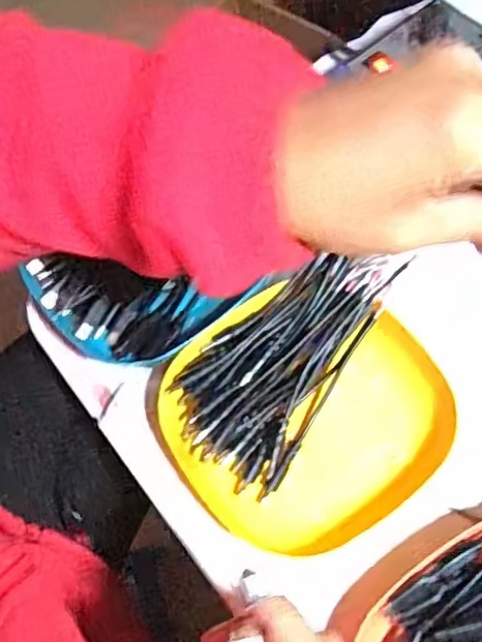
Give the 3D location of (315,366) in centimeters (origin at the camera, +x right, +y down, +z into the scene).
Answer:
(4.2, 2.6, 36.4)

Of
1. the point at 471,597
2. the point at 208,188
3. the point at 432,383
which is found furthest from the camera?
the point at 432,383

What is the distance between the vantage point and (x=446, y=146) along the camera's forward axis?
0.208 m

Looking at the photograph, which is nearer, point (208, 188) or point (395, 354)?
point (208, 188)

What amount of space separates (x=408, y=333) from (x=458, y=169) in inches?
6.42

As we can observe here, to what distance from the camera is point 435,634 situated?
0.291 m

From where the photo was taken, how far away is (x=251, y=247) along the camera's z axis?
243 millimetres

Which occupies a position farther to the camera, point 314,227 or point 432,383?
point 432,383

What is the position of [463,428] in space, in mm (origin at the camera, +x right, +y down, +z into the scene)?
(122, 59, 353)

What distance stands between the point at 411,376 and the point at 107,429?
0.576 ft

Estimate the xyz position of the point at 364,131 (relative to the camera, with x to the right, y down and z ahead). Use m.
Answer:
(0.041, -0.062, 0.220)

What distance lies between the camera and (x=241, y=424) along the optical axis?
1.145 ft

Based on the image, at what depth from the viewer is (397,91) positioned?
217 millimetres

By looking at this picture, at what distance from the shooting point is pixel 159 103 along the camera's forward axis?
22.9cm

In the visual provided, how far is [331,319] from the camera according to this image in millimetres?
364

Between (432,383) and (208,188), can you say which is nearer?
(208,188)

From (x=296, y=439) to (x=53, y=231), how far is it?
6.72 inches

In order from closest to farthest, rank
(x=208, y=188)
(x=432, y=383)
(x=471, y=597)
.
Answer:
(x=208, y=188), (x=471, y=597), (x=432, y=383)

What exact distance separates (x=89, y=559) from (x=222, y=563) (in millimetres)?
120

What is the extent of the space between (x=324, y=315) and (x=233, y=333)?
0.052 m

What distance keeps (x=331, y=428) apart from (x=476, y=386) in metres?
0.084

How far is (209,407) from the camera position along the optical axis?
354 mm

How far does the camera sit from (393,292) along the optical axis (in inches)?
14.25
